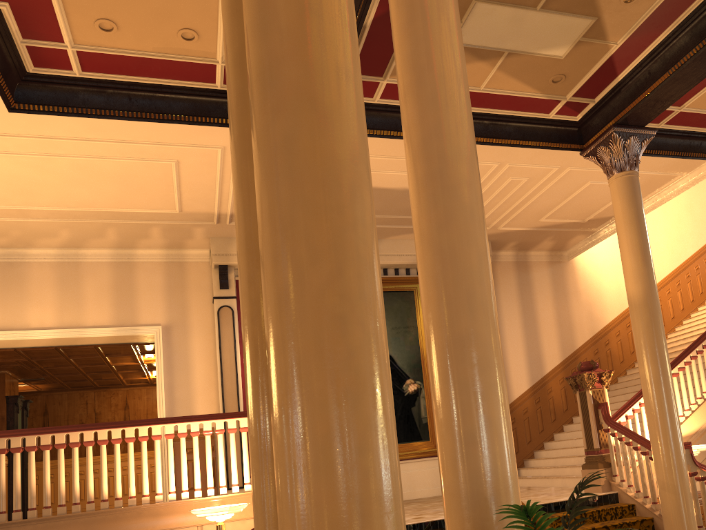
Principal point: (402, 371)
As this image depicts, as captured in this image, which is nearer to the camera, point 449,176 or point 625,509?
point 449,176

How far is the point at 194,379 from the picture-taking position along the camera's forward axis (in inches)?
404

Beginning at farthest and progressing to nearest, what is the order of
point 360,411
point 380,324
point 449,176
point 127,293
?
1. point 127,293
2. point 449,176
3. point 380,324
4. point 360,411

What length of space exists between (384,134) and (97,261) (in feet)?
19.5

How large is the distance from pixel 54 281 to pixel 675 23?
31.0 feet

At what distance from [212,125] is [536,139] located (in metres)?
3.87

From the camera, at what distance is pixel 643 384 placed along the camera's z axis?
7.06m

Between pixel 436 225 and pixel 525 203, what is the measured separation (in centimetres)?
805

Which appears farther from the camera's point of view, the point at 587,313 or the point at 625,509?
the point at 587,313

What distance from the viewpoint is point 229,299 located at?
33.9ft

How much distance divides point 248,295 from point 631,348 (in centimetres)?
1218

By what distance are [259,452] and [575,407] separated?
11.0m

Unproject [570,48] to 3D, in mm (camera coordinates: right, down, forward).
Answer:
(1693, -3298, 6121)

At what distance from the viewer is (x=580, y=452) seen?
10.6 metres

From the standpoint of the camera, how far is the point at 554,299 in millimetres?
12823

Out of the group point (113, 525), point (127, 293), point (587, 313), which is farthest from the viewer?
point (587, 313)

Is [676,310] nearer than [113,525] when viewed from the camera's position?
No

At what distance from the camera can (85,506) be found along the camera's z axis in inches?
556

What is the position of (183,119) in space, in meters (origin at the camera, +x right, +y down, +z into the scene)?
(-2.26, -2.58, 6.13)

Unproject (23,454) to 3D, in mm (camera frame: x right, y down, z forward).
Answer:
(-7441, 1635, 11885)

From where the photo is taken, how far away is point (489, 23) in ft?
18.5

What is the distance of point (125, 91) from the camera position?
5.92m

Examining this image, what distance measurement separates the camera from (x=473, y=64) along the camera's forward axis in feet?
20.4
